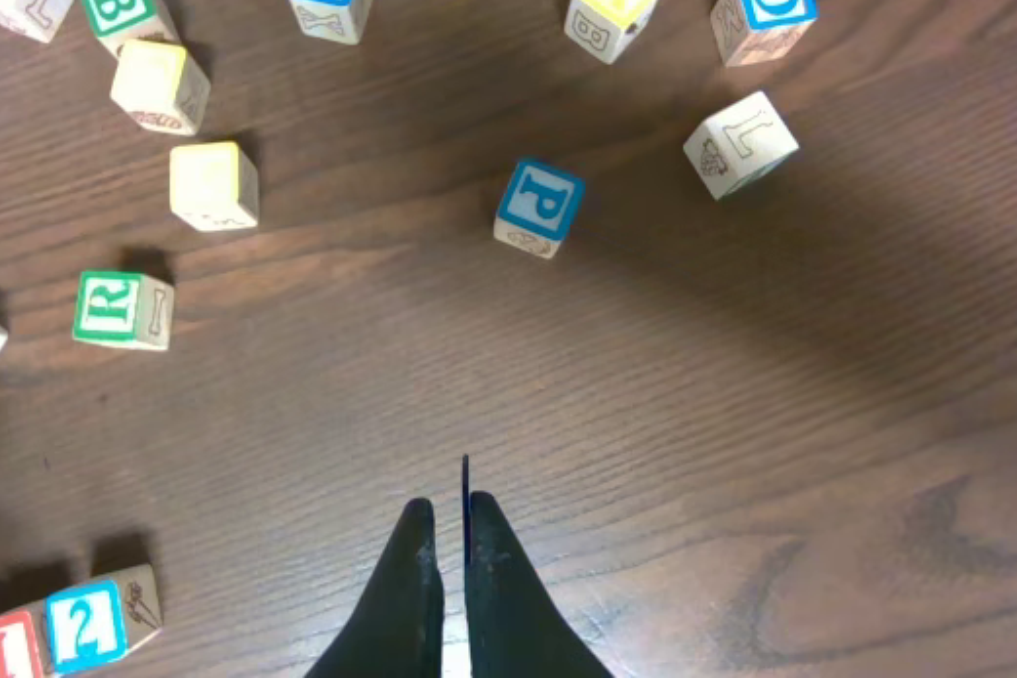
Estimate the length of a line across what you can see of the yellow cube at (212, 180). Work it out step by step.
Physical size ≈ 3.8 cm
Opposite edges: (210, 142), (216, 228)
Apparent size = √((216 − 210)² + (228 − 142)²) = 86 px
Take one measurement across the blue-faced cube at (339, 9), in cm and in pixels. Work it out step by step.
Physical size ≈ 3.6 cm
Opposite edges: (293, 9), (369, 9)
Apparent size = 369 − 293 = 76 px
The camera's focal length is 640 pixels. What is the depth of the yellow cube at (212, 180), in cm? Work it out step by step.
Distance = focal length × physical size ÷ apparent size = 640 × 3.8 ÷ 86 = 28.3 cm
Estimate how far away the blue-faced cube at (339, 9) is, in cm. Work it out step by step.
Distance = focal length × physical size ÷ apparent size = 640 × 3.6 ÷ 76 = 30.3 cm
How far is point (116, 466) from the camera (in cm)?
28.7
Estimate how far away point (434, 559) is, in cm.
7.4
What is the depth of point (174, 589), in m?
0.277
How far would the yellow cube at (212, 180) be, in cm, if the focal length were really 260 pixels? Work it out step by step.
Distance = focal length × physical size ÷ apparent size = 260 × 3.8 ÷ 86 = 11.5 cm
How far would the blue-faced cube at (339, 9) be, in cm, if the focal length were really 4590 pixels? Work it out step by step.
Distance = focal length × physical size ÷ apparent size = 4590 × 3.6 ÷ 76 = 217.4 cm
